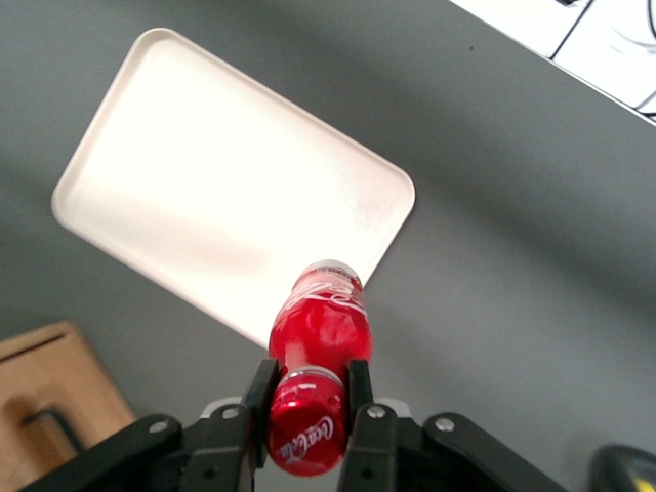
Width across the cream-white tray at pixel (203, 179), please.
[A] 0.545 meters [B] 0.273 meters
B
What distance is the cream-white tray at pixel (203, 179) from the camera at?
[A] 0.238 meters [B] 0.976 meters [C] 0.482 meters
C
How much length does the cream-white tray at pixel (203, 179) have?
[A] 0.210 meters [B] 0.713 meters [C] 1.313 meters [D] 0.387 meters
D
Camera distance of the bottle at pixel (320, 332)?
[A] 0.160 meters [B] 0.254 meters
A
